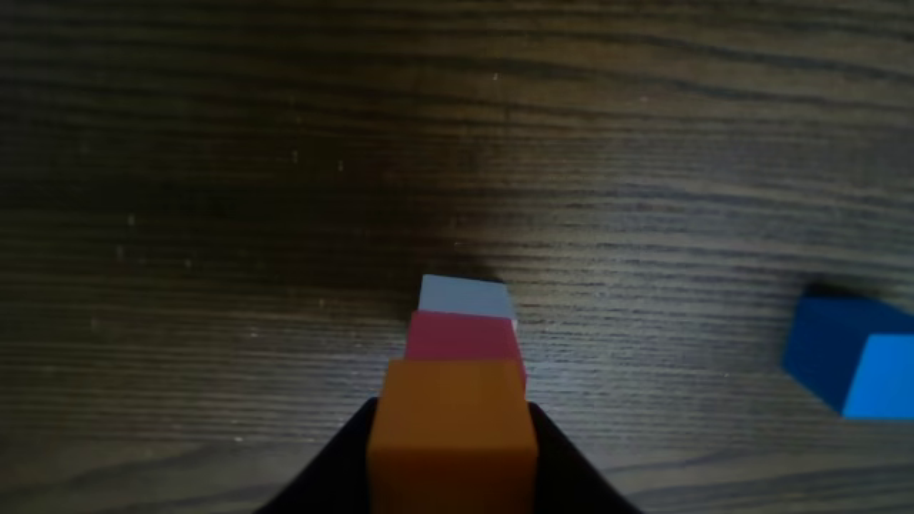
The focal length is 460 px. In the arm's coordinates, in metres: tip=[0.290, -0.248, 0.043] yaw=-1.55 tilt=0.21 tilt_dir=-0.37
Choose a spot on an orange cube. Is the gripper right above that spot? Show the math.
Orange cube: pixel (450, 439)
Spot straight below the gripper: (448, 429)
Gap right in the image ≈ 0.000 m
Gap up in the image ≈ 0.013 m (as if seen from straight overhead; perspective puts the point's pixel below the landing spot)
Image right, in the arm's axes = (cos(yaw), sin(yaw)) = (cos(-1.55), sin(-1.55)) = (0.021, -1.000)
Image up, in the arm's axes = (-sin(yaw), cos(yaw)) = (1.000, 0.021)
Move = gap right × image right + gap up × image up = 0.000 × (0.021, -1.000) + 0.013 × (1.000, 0.021) = (0.013, 0.000) m
Goal = tip + move = (0.290, -0.248) + (0.013, 0.000) = (0.303, -0.248) m
Distance to move = √(0.013² + 0.000²) = 0.013 m
Lined up (within 0.02 m)? 0.013 < 0.02, so yes
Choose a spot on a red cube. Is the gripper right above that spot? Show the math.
Red cube: pixel (464, 339)
Spot straight below the gripper: (448, 429)
Gap right in the image ≈ 0.004 m
Gap up in the image ≈ 0.014 m
Image right, in the arm's axes = (cos(yaw), sin(yaw)) = (cos(-1.55), sin(-1.55)) = (0.021, -1.000)
Image up, in the arm's axes = (-sin(yaw), cos(yaw)) = (1.000, 0.021)
Move = gap right × image right + gap up × image up = 0.004 × (0.021, -1.000) + 0.014 × (1.000, 0.021) = (0.014, -0.004) m
Goal = tip + move = (0.290, -0.248) + (0.014, -0.004) = (0.304, -0.252) m
Distance to move = √(0.014² + (-0.004)²) = 0.015 m
Lined up (within 0.02 m)? 0.015 < 0.02, so yes
